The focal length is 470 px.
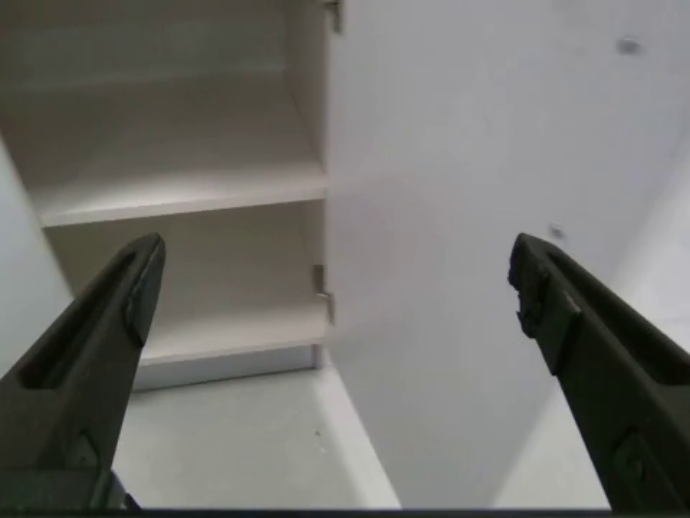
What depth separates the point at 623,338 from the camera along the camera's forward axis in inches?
3.72

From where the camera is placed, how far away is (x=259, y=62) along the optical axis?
0.925 metres

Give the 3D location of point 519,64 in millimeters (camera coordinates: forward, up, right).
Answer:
(265, 107, 95)

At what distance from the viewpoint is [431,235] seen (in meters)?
0.390

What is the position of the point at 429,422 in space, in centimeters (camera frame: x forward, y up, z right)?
(47.4, -16.3, 8.2)

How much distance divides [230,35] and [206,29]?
4.6 centimetres

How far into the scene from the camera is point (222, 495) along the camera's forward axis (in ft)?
2.370

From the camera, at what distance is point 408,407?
51.4 cm

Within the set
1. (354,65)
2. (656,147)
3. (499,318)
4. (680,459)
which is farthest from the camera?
(354,65)

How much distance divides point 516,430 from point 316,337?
482mm

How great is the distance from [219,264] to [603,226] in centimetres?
74.0

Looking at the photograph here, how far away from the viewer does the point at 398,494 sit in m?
0.601

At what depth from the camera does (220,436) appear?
78.9cm

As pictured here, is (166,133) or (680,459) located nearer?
(680,459)

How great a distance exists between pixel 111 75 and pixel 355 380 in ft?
2.381

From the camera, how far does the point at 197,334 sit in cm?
77.6

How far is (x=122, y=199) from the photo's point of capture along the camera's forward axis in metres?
0.588

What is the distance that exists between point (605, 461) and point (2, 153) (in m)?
0.604

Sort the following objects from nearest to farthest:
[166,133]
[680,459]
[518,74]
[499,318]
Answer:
[680,459] → [518,74] → [499,318] → [166,133]

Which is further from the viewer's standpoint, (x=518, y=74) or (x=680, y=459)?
(x=518, y=74)

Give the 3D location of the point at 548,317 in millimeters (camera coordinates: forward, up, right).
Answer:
(111, -13, 46)

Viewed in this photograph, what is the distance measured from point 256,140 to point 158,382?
0.477m

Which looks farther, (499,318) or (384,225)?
(384,225)
